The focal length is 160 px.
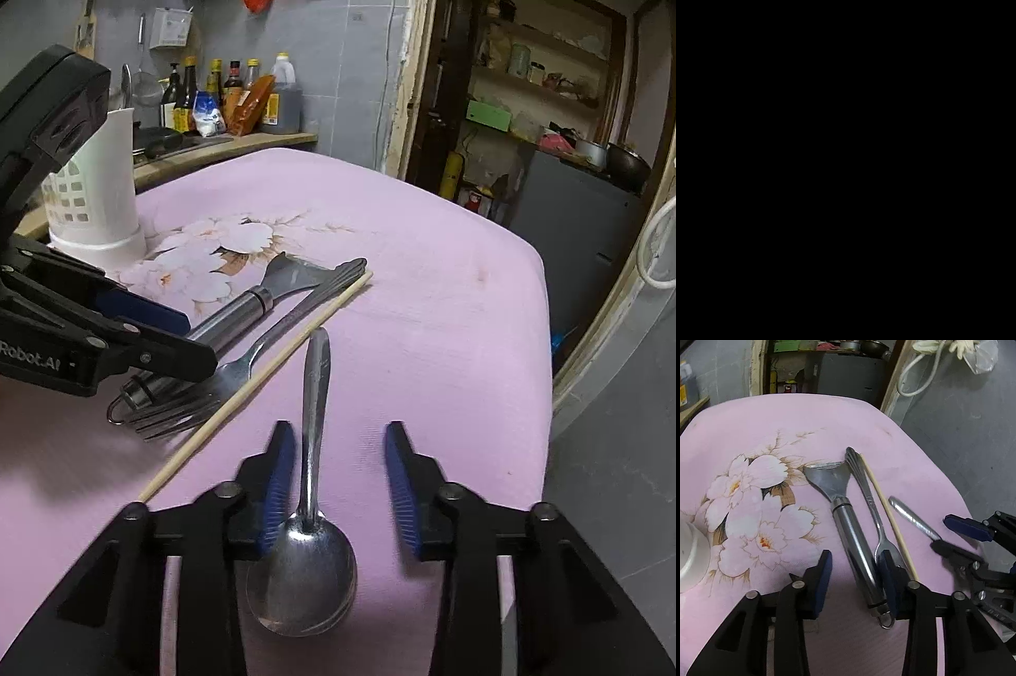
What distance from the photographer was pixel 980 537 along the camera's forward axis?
12.4cm

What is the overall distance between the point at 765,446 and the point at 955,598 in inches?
9.15

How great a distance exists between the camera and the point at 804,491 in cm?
15.1

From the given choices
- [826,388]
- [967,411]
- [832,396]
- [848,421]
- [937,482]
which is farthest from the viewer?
[826,388]

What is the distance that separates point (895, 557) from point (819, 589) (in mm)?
76

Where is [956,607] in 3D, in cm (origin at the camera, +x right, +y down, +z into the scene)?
(5.1, 4.7, 5.1)

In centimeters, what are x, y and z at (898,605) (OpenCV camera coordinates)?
(2.4, 4.8, 6.4)

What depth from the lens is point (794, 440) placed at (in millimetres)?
189

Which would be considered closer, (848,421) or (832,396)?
(848,421)

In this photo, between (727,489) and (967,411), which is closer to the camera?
(727,489)

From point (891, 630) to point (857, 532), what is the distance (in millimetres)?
86

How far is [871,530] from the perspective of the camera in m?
0.139

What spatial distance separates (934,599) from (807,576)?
0.073m

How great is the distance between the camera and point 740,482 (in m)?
0.137

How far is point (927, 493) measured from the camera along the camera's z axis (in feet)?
0.586

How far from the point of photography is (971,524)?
0.129m

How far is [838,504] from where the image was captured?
14.0 centimetres

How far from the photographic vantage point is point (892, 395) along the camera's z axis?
711 millimetres

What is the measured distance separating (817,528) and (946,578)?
0.132 m

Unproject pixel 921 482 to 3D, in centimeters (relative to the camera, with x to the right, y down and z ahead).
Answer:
(9.4, -3.4, 18.9)

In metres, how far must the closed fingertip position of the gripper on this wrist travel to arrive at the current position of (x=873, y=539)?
0.022

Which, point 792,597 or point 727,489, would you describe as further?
point 727,489

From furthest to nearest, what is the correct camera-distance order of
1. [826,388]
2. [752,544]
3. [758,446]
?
[826,388]
[758,446]
[752,544]

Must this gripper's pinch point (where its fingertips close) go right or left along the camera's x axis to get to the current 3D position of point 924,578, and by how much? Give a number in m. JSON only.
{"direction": "right", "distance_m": 0.063}

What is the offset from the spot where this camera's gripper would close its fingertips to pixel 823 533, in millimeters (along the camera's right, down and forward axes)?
(-26, -19, 1)

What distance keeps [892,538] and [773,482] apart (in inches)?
5.04

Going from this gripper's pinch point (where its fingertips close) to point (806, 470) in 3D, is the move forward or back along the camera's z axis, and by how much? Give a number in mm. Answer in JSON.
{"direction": "forward", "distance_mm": 35}
